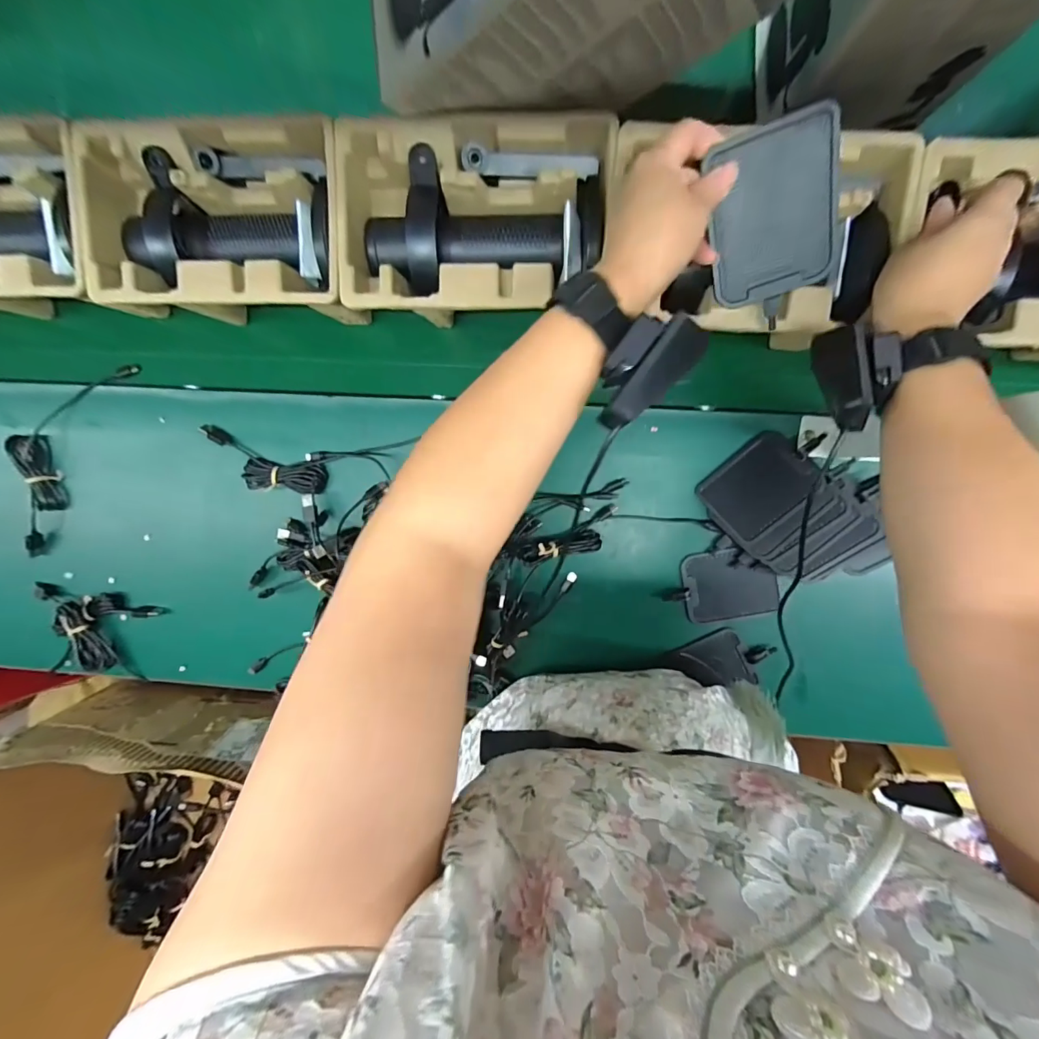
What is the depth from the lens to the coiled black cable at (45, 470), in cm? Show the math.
Edges: (129, 364), (30, 557)
True span across the view ~ 24.8 cm
Span in the image = sqrt((129 - 30)**2 + (557 - 364)**2) = 217 px
Focal length ~ 450 px
Depth = focal length * true span / span in the image = 450 * 24.8 / 217 = 51.4 cm
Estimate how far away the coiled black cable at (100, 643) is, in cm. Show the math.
Edges: (34, 594), (168, 612)
True span across the view ~ 15.9 cm
Span in the image = sqrt((168 - 34)**2 + (612 - 594)**2) = 135 px
Depth = focal length * true span / span in the image = 450 * 15.9 / 135 = 53.0 cm
